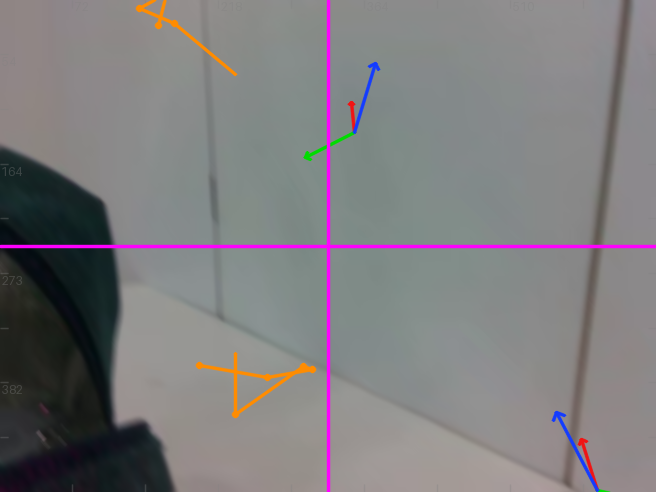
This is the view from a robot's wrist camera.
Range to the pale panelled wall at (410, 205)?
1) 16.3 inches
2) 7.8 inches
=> 1) 16.3 inches
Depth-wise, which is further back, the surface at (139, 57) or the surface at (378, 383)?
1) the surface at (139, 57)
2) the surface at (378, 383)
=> 1) the surface at (139, 57)
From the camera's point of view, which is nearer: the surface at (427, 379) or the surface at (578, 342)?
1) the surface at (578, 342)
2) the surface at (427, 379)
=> 1) the surface at (578, 342)
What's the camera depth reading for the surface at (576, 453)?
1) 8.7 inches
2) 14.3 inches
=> 2) 14.3 inches
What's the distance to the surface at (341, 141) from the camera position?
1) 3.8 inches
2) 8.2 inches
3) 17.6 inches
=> 3) 17.6 inches
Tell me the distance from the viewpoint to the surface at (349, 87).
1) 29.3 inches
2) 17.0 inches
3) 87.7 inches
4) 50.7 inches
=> 2) 17.0 inches
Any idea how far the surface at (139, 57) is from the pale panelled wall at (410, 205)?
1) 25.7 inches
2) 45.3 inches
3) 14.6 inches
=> 3) 14.6 inches
